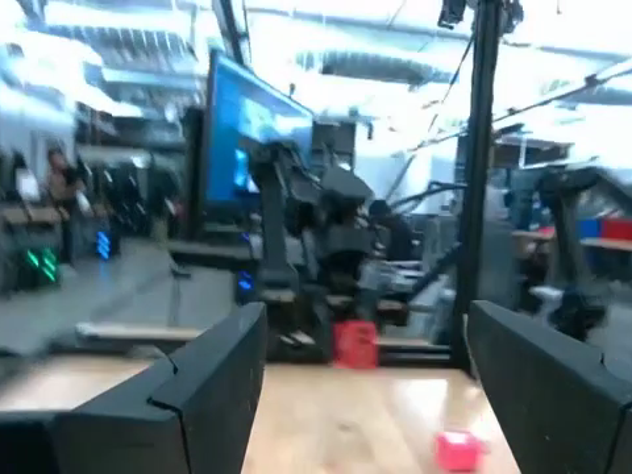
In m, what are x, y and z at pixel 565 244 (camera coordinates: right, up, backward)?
(0.479, -0.014, -0.802)

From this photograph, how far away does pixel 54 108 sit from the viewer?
4.772m

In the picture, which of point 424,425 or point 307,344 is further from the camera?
point 307,344

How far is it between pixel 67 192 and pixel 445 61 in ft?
15.005

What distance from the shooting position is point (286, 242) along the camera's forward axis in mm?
792

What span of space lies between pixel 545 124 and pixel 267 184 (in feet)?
16.350

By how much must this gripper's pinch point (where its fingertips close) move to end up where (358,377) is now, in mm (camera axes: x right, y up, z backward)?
(60, -218, -611)

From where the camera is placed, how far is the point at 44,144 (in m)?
4.700

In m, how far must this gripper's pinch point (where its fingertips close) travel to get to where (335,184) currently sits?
0.424

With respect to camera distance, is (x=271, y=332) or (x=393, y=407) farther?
(x=271, y=332)

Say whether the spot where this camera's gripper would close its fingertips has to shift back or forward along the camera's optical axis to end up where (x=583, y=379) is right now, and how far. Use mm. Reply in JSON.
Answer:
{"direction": "back", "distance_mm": 45}

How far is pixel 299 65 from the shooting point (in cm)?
489.9

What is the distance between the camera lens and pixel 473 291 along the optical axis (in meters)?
0.777

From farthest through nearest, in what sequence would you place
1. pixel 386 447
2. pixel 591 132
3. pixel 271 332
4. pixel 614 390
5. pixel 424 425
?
pixel 591 132
pixel 271 332
pixel 424 425
pixel 386 447
pixel 614 390

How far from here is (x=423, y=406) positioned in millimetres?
625

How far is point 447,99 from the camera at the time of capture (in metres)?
4.876

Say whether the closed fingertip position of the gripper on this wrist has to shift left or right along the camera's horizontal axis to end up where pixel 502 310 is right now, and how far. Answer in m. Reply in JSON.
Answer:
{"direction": "right", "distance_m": 0.030}

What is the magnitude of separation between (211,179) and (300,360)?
2.060ft

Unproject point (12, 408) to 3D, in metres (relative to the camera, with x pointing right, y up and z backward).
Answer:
(-0.381, -0.216, -0.538)

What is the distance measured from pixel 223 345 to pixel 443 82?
5342mm

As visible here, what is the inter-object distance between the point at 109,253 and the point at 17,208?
1.039 metres

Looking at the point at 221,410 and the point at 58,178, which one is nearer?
the point at 221,410

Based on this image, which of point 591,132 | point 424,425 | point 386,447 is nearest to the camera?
point 386,447

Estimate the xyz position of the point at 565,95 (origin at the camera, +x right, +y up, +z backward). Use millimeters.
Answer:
(2754, 1563, -4621)

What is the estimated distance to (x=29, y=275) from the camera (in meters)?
4.473

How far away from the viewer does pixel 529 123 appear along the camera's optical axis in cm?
483.6

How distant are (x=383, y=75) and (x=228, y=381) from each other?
17.185 ft
